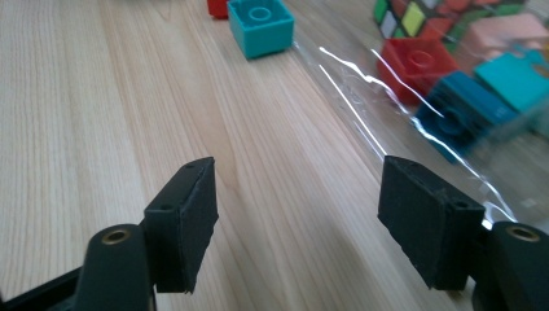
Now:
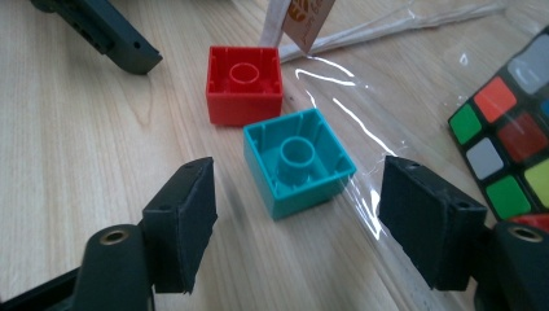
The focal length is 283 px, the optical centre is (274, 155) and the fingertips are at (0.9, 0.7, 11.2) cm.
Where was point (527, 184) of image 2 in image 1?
[404, 28]
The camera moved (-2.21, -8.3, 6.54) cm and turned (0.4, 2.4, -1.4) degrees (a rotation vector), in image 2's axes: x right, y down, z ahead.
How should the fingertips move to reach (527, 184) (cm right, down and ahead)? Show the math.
In image 1: (404, 28)
Lens distortion: small
With the camera's turn undone = (404, 28) rotated by (-0.4, -2.4, 1.4) degrees = (392, 36)
Parallax in y = 36 - 184 = -148 px
Pixels from centre = 36 - 155 = -119 px
Depth = (focal length * move down - pixels from centre * move ahead) / parallax = (283 * (-8.3) - (-119) * 6.54) / (-148) = (-2348.9 - (-778.26)) / (-148) = -1570.64 / (-148) = 10.6 cm
Right of the camera = (x - centre x) * depth / focal length = (527 - 274) * 10.6 / 283 = 9.5 cm
Down from the camera = (y - centre y) * depth / focal length = (184 - 155) * 10.6 / 283 = 1.1 cm
From the fingertips = (right, down, depth) - fingertips = (9.5, 1.1, 10.6) - (0.9, 0.7, 11.2) = (8.6, 0.4, -0.6) cm
Would closing now pinch that exact spot? no
